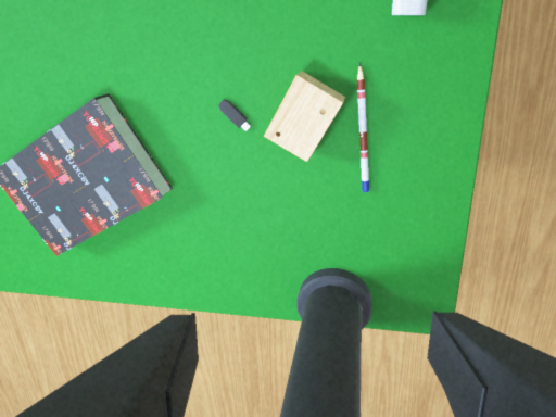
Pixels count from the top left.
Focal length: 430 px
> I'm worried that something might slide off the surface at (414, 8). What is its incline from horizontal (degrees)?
3
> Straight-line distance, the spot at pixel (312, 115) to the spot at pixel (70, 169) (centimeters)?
29.3
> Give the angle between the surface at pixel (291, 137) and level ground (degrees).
0
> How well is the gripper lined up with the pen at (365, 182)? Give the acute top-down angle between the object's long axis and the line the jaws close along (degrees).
83
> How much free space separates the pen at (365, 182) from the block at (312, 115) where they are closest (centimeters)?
1.2
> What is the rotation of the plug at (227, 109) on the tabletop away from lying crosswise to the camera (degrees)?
43
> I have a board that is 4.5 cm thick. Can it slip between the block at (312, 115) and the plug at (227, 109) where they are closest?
no
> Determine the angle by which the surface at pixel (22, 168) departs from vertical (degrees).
90
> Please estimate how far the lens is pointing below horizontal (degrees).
64
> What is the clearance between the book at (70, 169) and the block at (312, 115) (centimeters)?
14.4
